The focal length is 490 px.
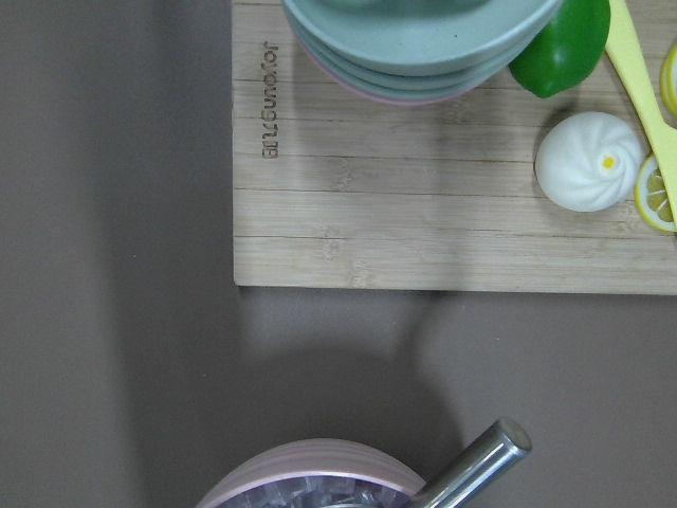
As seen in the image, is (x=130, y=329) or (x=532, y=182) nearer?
(x=532, y=182)

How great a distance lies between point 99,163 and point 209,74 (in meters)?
0.094

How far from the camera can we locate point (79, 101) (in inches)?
12.50

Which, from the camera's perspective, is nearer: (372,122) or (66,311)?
(372,122)

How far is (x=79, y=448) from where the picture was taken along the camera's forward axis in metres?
0.356

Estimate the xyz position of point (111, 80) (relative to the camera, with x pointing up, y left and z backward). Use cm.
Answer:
(11.1, 14.7, -31.5)

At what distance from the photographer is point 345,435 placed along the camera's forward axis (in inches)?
13.95

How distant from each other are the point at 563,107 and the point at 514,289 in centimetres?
12.0

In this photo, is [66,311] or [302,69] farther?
[66,311]

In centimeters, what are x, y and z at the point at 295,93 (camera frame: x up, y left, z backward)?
(9.9, 2.8, -30.5)

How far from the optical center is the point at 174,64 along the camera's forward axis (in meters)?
0.314

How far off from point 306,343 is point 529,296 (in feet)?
0.519

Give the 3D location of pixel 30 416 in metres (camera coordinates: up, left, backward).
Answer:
(-0.119, 0.224, -0.352)

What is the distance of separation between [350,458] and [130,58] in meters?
0.281

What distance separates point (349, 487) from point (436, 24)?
25.4 centimetres

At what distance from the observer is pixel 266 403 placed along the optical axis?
35.1cm

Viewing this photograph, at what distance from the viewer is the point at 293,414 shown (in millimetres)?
352

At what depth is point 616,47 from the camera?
0.295 m

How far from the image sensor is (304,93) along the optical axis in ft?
1.002

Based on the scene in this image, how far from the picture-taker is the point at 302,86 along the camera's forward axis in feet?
0.999

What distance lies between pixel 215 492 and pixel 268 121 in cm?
22.2

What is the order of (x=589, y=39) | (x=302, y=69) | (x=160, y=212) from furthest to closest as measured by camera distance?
(x=160, y=212), (x=302, y=69), (x=589, y=39)

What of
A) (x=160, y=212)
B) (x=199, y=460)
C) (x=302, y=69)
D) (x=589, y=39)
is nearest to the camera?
(x=589, y=39)
